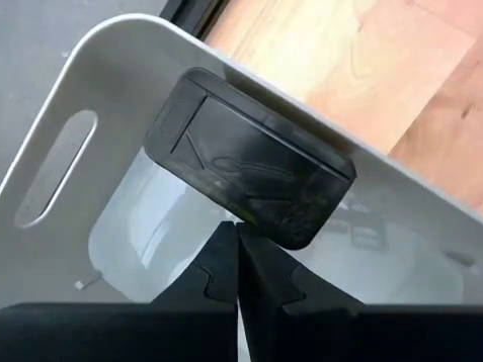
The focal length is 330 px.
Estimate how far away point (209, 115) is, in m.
0.09
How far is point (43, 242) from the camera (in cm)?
15.1
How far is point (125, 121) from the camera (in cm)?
14.9
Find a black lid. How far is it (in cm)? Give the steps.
Position in the image: (247, 161)
Opposite edges: (163, 104), (331, 213)
Size in the image = √((331 − 163)² + (213 − 104)²) = 200 px
Real size ≈ 5.5 cm
Depth = focal length × real size / size in the image = 330 × 5.5 / 200 = 9.1 cm
